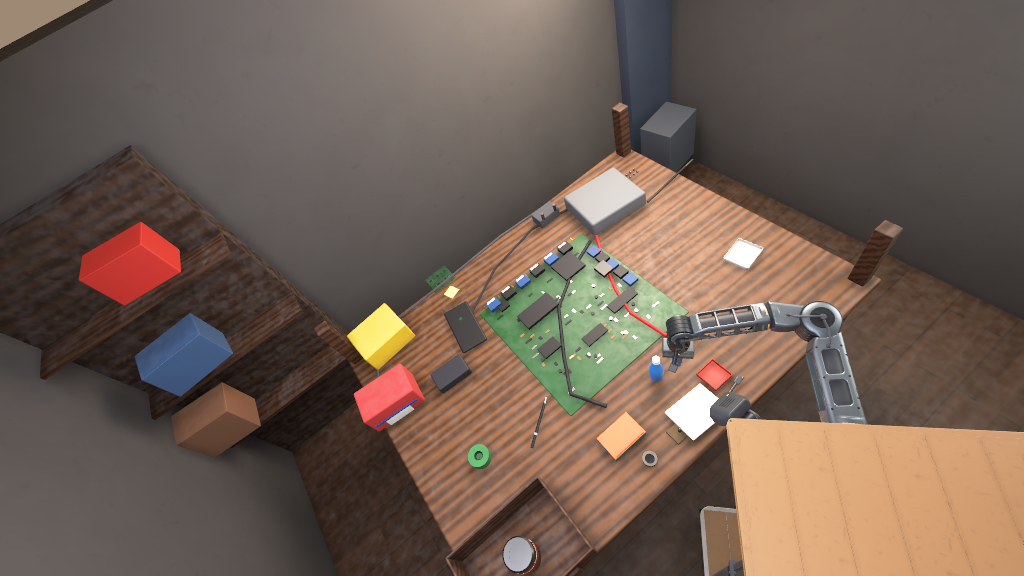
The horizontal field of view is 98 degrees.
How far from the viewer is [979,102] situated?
5.872 feet

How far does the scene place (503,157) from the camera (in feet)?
8.723

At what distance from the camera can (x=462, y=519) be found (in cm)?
165.6

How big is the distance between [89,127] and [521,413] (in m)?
1.839

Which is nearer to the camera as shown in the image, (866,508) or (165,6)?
(866,508)

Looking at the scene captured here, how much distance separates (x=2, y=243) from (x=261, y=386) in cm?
121.4

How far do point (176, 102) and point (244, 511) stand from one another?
5.814 ft

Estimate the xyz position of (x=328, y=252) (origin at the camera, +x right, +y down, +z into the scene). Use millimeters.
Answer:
(-956, -185, 2338)

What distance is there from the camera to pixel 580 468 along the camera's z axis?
5.397ft

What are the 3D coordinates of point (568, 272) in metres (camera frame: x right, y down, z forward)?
(0.267, -0.073, 2.122)

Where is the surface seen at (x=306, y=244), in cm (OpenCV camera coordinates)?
(-102.6, -21.7, 223.9)

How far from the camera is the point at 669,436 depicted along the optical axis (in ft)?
5.329

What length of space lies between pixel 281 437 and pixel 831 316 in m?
2.861

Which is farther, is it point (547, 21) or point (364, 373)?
point (547, 21)

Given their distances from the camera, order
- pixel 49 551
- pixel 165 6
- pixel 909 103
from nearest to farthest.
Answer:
pixel 49 551 → pixel 165 6 → pixel 909 103

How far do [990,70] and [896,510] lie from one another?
6.011 ft

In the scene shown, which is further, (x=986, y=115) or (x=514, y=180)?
(x=514, y=180)

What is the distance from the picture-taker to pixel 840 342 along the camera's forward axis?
117.8cm

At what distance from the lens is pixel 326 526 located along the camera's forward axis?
254.0 centimetres

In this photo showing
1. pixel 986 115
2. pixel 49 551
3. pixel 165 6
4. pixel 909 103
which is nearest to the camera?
pixel 49 551

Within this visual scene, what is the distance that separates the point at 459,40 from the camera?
2.102 metres

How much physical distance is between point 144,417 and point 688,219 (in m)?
2.598

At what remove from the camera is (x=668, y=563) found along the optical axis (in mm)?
2022
